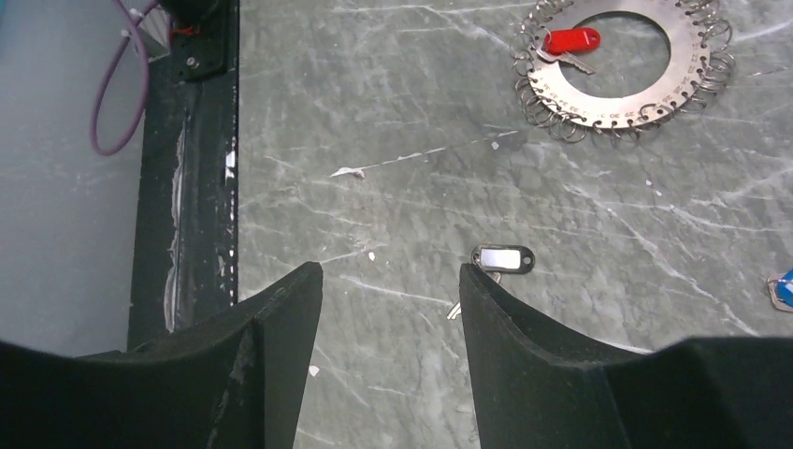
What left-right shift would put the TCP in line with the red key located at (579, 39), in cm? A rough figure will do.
Right: 16 cm.
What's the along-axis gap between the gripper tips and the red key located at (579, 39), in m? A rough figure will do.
0.27 m.
